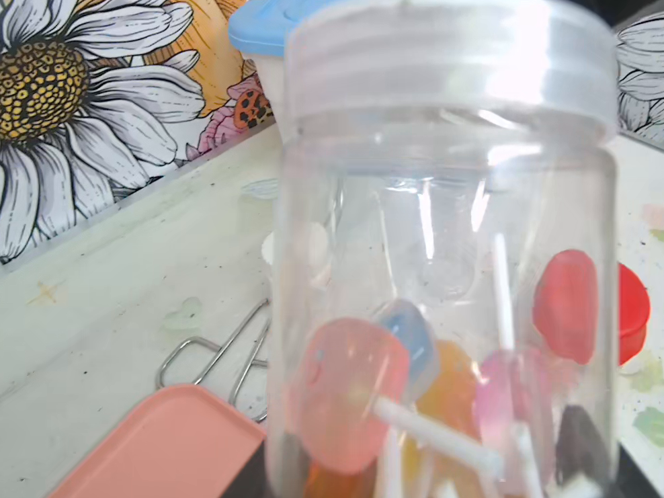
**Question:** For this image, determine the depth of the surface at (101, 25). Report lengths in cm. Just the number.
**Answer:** 50.1

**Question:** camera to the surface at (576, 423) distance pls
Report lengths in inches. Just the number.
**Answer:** 2.4

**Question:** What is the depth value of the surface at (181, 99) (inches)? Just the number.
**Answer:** 23.4

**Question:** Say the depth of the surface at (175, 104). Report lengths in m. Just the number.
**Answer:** 0.594

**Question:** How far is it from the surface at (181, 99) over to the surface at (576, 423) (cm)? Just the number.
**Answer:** 60.8

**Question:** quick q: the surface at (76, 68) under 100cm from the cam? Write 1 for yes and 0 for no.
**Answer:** 1

